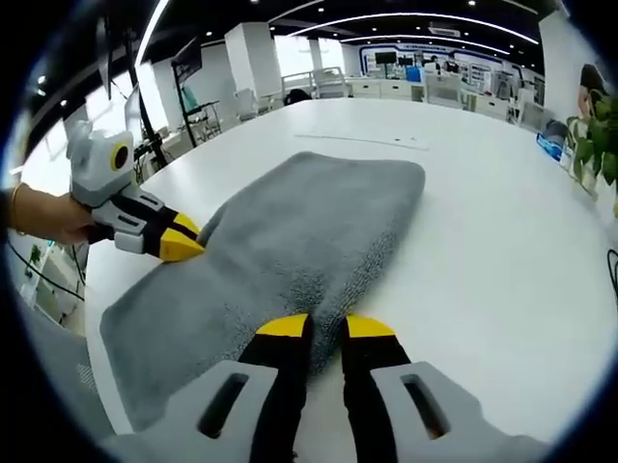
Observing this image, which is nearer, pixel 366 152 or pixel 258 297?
pixel 258 297

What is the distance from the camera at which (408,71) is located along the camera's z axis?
2.357 m

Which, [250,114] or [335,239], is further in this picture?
[250,114]

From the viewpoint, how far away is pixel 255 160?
14.51 inches

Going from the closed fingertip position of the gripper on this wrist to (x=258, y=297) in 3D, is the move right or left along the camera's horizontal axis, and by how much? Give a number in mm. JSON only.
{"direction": "left", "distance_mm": 52}

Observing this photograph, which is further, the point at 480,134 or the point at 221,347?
the point at 480,134

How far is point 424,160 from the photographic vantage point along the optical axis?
27.3 centimetres

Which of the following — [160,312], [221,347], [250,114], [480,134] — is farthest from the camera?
[250,114]

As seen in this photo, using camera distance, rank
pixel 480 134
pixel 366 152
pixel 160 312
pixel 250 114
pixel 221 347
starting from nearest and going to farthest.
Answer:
pixel 221 347, pixel 160 312, pixel 366 152, pixel 480 134, pixel 250 114

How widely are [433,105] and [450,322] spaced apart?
0.862 metres

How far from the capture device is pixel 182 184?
1.198 feet

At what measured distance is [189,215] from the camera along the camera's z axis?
0.260m

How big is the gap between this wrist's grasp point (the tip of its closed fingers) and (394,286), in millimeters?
45

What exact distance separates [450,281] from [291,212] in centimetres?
15.0

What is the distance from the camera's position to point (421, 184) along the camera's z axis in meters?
0.182

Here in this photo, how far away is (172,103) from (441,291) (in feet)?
16.845

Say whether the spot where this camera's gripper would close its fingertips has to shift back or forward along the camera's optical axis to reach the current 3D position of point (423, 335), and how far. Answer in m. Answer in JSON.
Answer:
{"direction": "back", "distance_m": 0.022}

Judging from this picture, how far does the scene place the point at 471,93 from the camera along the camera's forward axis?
154.7 centimetres

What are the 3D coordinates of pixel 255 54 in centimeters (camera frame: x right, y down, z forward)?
(-135.4, -362.2, 304.1)

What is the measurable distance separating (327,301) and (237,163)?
359mm

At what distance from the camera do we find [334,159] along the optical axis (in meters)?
0.249

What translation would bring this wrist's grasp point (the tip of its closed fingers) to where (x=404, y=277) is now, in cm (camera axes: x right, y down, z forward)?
(5.2, -1.7, 1.4)

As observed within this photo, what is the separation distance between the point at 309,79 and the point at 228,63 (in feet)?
9.425

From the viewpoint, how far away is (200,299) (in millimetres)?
130

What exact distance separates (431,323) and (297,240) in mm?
115

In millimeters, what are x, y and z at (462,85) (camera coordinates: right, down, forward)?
(1747, -1725, 1601)

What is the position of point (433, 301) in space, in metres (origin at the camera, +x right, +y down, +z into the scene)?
(0.080, 0.053, 0.122)
